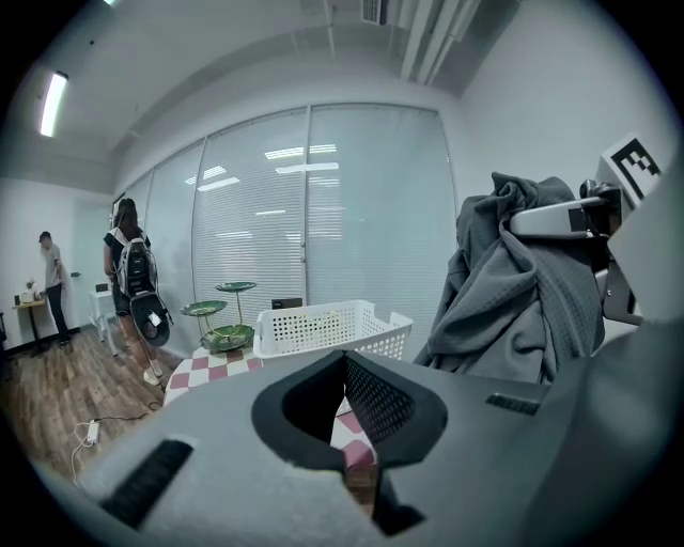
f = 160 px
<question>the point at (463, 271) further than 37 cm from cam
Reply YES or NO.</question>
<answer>NO.</answer>
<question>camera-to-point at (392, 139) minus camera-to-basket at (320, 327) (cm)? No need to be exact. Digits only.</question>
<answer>45</answer>
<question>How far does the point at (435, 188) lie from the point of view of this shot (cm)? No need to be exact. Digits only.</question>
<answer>98</answer>
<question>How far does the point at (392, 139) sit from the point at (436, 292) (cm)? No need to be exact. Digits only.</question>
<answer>118</answer>
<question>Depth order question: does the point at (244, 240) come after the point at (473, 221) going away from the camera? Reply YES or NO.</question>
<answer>YES.</answer>
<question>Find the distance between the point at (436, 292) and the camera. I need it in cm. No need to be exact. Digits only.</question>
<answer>104</answer>
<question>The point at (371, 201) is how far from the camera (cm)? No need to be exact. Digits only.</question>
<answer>102</answer>
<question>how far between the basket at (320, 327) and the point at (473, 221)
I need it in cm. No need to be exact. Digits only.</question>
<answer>50</answer>
